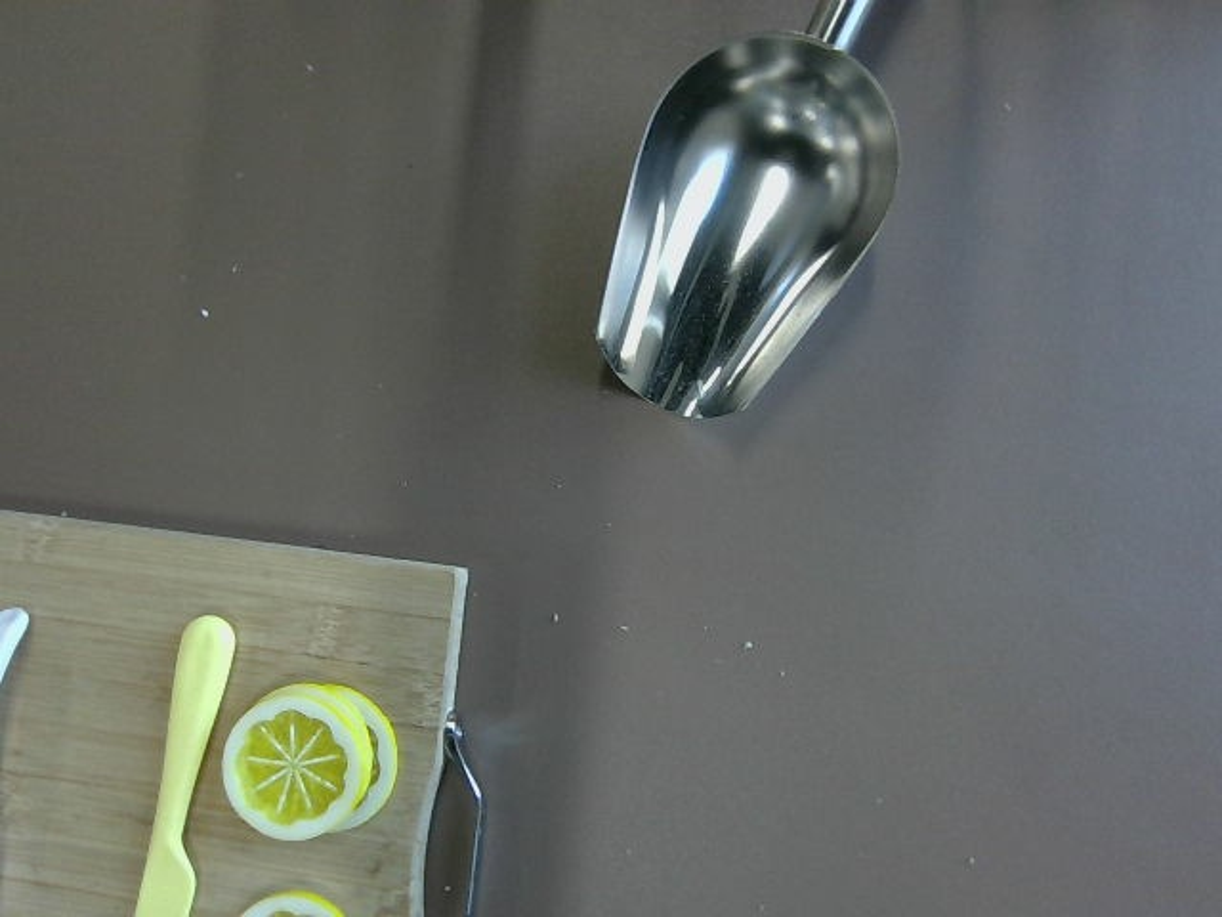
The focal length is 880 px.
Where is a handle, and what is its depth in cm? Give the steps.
Location: (205, 650)
Edges: (169, 836), (213, 615)
Size in pixels = √((213 - 169)² + (836 - 615)²) = 225 px
Real size ≈ 9.2 cm
Depth = focal length · real size / size in pixels = 880 · 9.2 / 225 = 36.0 cm
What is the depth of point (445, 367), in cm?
38.0
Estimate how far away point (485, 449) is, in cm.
37.7
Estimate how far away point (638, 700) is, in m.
0.365
